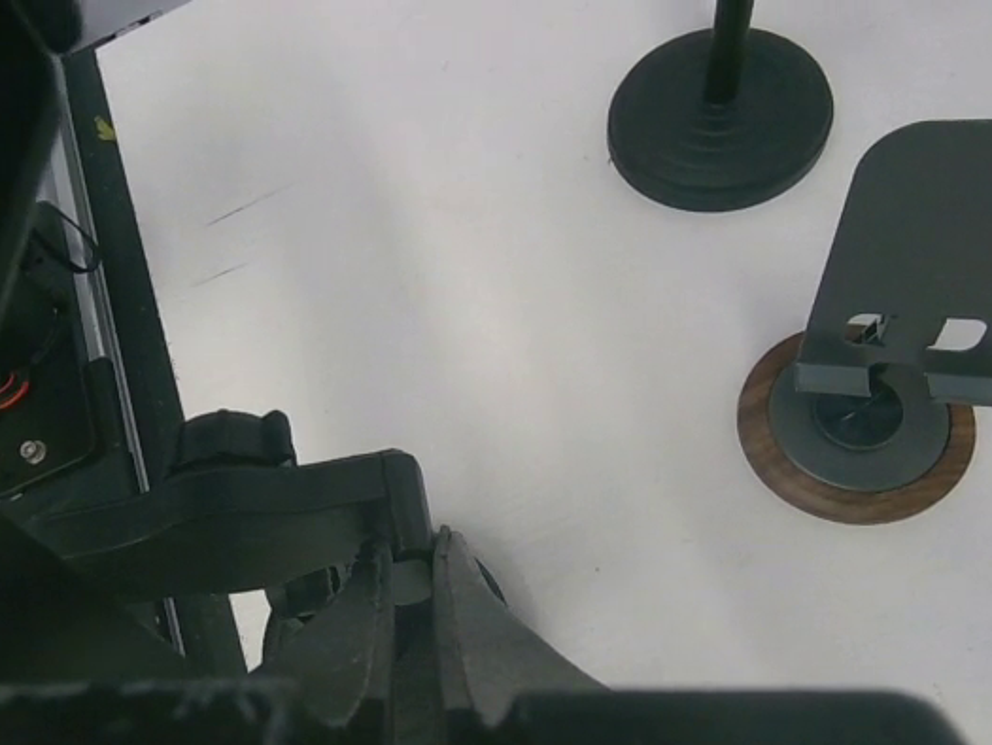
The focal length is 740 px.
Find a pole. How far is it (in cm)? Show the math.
Pixel: (720, 118)
Edge pixels: (644, 196), (797, 43)
Apparent size = √((797 − 644)² + (196 − 43)²) = 216 px
Actual size ≈ 11.4 cm
Depth = focal length × actual size / apparent size = 740 × 11.4 / 216 = 39.1 cm
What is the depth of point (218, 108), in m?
0.493
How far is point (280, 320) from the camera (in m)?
0.418
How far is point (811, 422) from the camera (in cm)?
31.9
